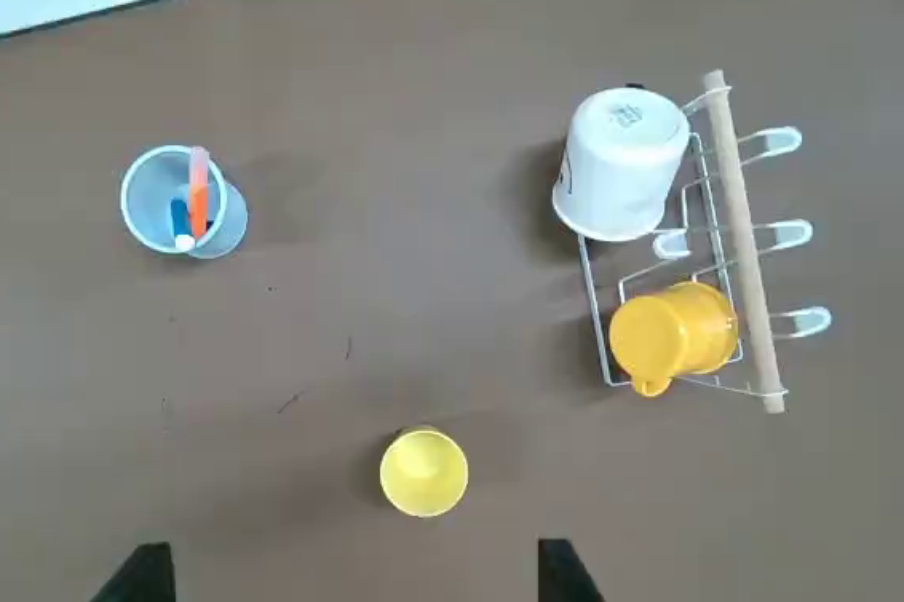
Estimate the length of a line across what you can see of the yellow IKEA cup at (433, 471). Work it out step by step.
Physical size ≈ 7.6 cm
Endpoints: (380, 471), (467, 471)
Apparent size = 467 - 380 = 87 px
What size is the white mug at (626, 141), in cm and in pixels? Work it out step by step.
Physical size ≈ 11.8 cm
Endpoints: (594, 238), (644, 89)
Apparent size = sqrt((644 - 594)^2 + (238 - 89)^2) = 157 px
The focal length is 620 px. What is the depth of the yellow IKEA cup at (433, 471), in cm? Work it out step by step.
Depth = focal length * physical size / apparent size = 620 * 7.6 / 87 = 54.2 cm
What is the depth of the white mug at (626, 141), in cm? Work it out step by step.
Depth = focal length * physical size / apparent size = 620 * 11.8 / 157 = 46.6 cm
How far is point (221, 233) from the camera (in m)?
0.557
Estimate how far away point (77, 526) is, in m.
0.625
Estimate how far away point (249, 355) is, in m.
0.617
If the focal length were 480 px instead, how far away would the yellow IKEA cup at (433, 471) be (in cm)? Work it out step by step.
Depth = focal length * physical size / apparent size = 480 * 7.6 / 87 = 41.9 cm
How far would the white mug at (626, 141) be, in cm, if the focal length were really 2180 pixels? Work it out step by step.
Depth = focal length * physical size / apparent size = 2180 * 11.8 / 157 = 163.8 cm
